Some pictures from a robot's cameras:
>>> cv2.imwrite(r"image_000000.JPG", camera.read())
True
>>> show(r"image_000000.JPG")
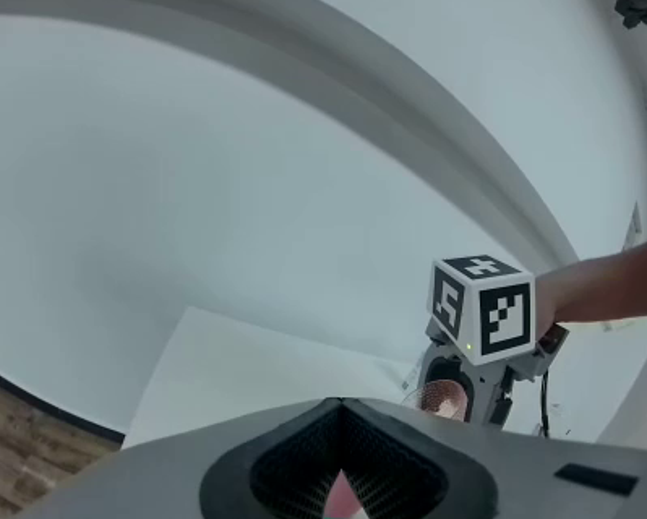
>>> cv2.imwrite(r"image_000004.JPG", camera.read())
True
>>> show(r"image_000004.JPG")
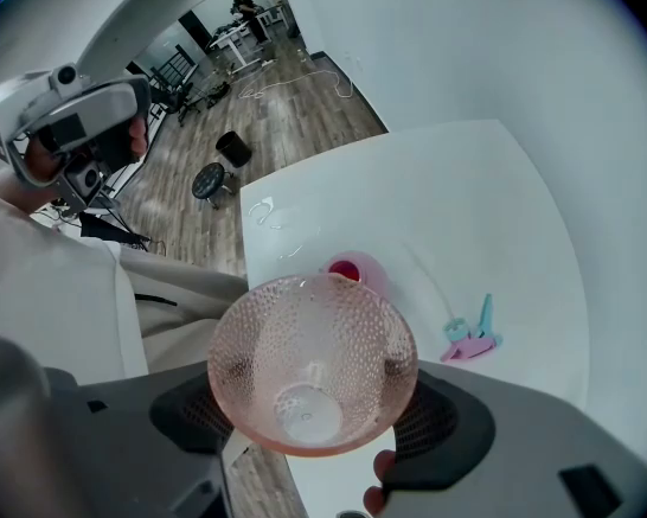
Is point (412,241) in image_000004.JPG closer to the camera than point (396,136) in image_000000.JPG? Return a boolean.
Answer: true
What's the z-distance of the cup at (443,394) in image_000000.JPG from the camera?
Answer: 23.9 centimetres
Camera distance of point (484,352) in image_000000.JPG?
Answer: 15.6 centimetres
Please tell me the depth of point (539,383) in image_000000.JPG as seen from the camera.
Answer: 125.4 centimetres
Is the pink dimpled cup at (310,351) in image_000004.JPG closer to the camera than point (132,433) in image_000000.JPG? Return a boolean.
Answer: true
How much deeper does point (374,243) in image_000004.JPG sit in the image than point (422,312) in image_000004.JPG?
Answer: 4.1 centimetres
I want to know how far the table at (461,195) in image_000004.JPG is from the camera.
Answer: 25.1 centimetres
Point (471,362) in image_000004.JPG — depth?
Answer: 19.2 centimetres
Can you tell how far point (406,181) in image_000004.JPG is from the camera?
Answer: 28.0 centimetres
